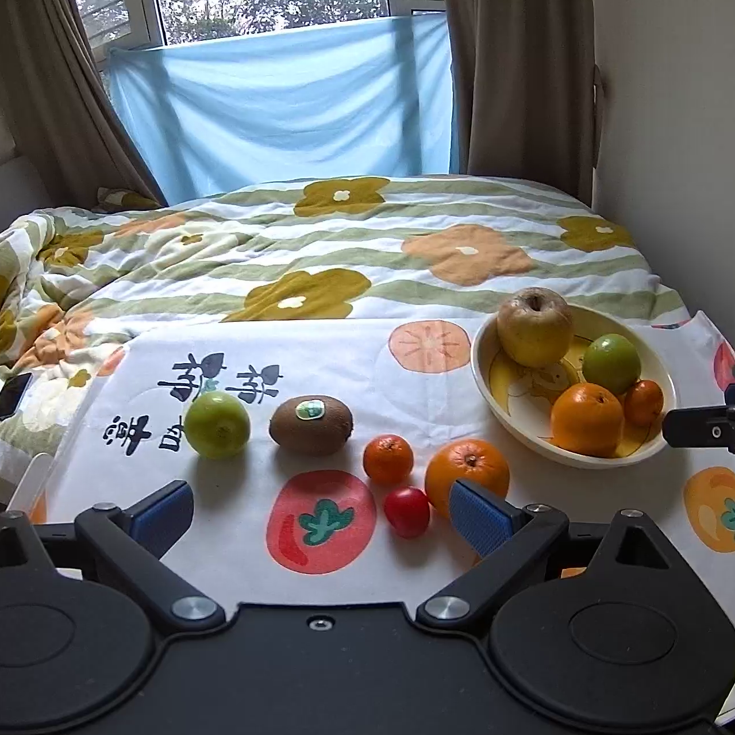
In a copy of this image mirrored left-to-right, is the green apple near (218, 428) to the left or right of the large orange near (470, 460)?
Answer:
right
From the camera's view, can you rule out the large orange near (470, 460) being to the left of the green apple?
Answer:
yes
